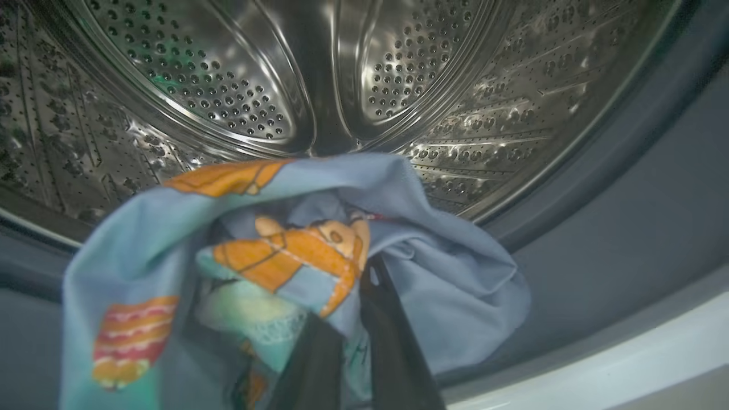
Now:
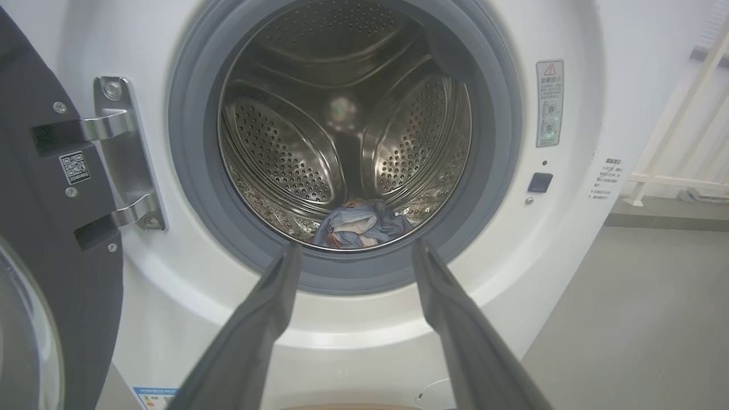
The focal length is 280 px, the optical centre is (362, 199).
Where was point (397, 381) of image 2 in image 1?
out of view
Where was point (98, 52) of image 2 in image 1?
out of view
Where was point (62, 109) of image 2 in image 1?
out of view
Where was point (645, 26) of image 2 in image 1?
out of view
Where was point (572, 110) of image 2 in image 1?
out of view
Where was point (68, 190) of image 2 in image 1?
out of view
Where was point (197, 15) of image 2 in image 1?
out of view
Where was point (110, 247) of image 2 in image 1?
out of view
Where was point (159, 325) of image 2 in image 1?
out of view
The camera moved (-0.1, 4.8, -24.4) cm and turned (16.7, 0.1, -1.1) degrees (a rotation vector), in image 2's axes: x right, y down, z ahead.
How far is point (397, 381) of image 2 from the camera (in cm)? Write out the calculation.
In image 1: out of view, so can't triangulate
Depth ~ 40.7 cm
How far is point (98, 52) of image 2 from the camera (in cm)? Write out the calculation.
In image 1: out of view, so can't triangulate
Depth ~ 19.6 cm
